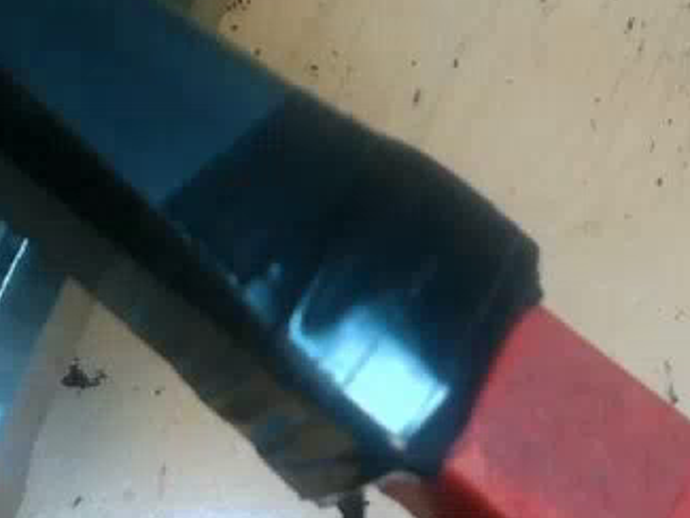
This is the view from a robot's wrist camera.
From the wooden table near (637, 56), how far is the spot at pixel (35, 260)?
200 millimetres
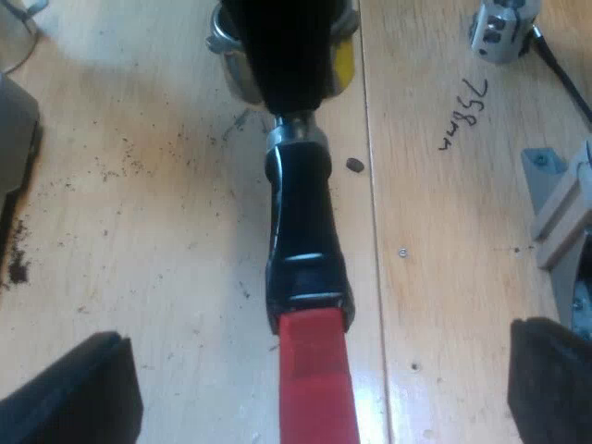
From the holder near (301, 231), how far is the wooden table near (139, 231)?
199 millimetres
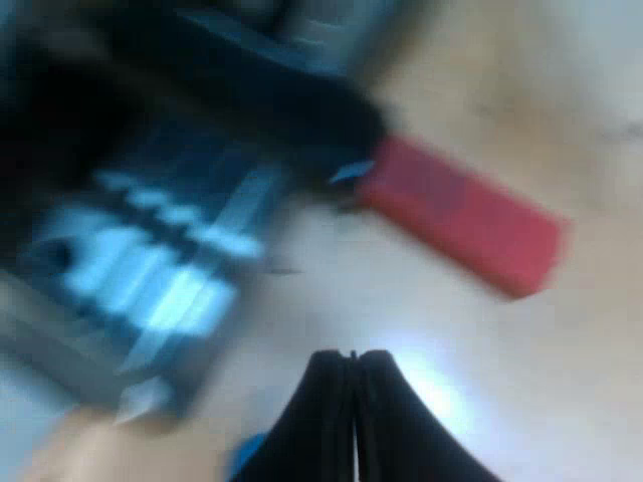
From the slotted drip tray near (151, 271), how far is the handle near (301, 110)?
152 millimetres
